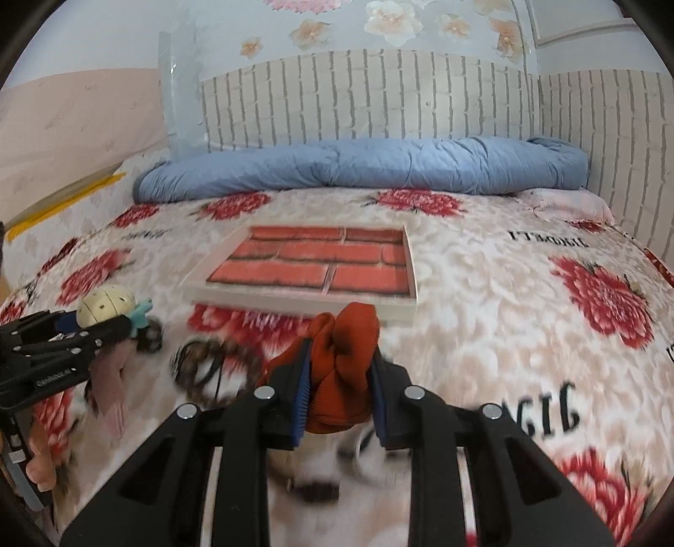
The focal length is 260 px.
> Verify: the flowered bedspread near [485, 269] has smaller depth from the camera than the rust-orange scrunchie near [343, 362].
no
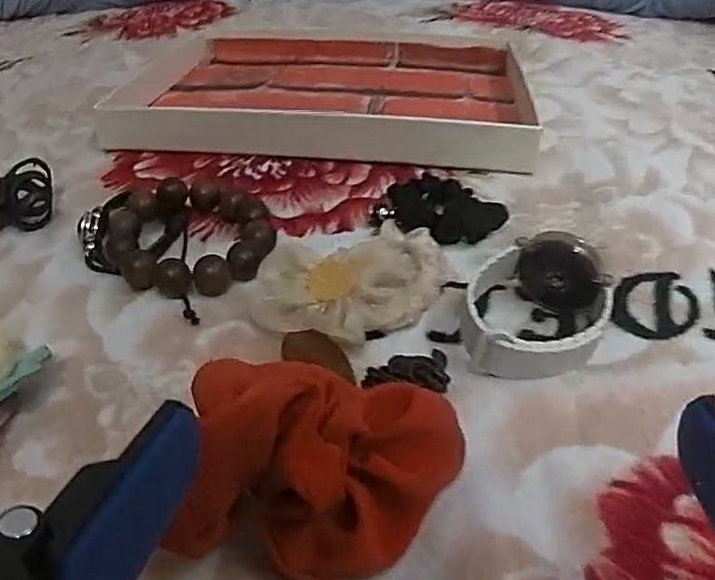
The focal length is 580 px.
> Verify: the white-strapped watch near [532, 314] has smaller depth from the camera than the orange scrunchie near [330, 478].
no
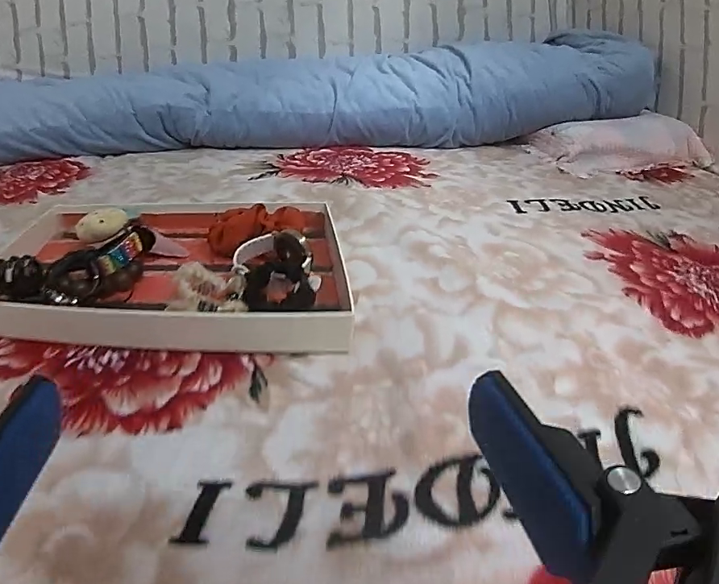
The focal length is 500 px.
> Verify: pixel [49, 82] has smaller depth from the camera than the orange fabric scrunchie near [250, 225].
no
